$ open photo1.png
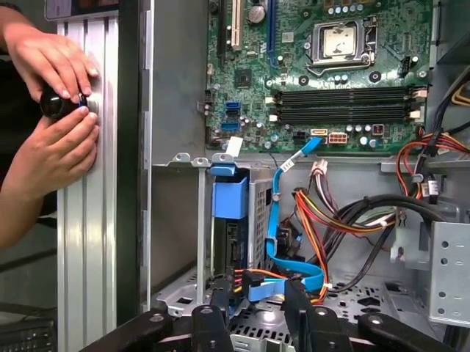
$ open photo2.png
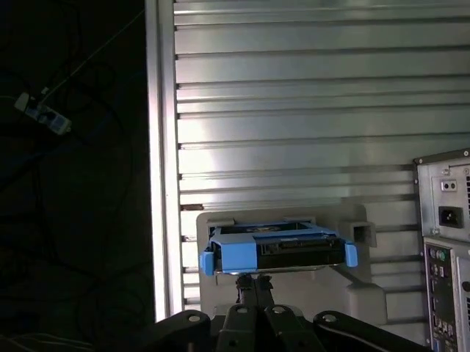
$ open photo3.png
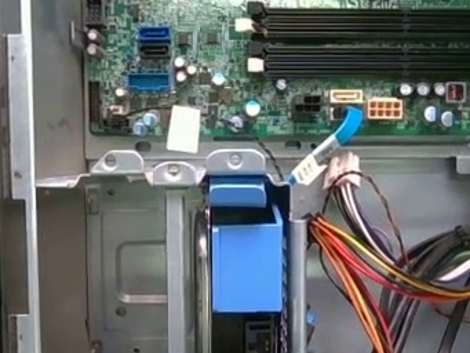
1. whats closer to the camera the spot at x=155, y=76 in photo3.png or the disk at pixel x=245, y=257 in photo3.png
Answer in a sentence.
I'd say the disk at pixel x=245, y=257 in photo3.png.
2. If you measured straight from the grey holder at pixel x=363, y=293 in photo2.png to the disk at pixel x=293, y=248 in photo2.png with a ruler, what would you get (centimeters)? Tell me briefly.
About 7 cm.
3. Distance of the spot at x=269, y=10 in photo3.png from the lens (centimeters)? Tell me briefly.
30 cm from the camera.
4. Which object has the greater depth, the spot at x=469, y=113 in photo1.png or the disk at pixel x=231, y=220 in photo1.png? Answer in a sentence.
The spot at x=469, y=113 in photo1.png lies farther out.
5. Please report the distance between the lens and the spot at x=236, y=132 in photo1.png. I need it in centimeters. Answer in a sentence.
Its depth is about 36 cm.
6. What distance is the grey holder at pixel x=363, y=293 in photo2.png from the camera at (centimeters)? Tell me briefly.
23 cm or so.
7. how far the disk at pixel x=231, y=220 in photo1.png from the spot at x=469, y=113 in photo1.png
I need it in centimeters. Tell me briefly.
Best guess: 27 cm.
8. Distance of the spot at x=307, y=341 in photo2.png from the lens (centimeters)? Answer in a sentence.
It's 9 cm away.
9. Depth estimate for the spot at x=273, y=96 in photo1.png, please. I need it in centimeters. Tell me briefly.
Approximately 33 cm.
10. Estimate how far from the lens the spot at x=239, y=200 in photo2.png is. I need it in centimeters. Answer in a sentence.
I'd estimate 38 cm.
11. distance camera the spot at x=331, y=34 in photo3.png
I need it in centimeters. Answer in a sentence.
I'd estimate 30 cm.
